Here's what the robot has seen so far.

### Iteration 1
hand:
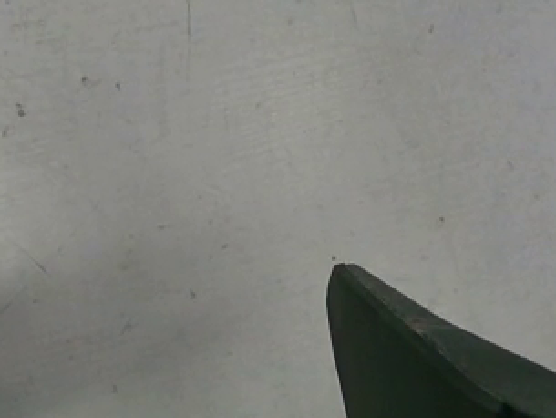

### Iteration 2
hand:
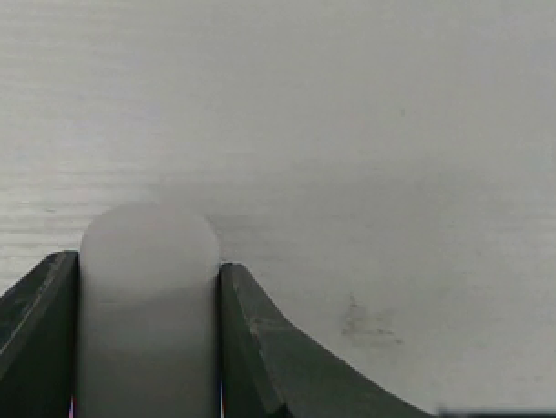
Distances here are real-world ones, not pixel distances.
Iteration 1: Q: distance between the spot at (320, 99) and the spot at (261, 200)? 1.8in.
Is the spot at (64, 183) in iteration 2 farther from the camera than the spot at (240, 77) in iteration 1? No.
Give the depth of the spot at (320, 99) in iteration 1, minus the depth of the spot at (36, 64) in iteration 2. 2.4in.
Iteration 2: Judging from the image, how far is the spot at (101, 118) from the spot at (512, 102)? 5.0in.
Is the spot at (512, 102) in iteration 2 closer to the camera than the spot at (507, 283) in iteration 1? Yes.
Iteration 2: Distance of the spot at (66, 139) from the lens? 8.2in.
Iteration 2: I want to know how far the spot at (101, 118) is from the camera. 8.3in.
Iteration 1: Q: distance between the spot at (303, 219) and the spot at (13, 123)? 4.2in.
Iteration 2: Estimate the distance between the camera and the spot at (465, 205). 8.9in.
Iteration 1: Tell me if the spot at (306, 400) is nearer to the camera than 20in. Yes.
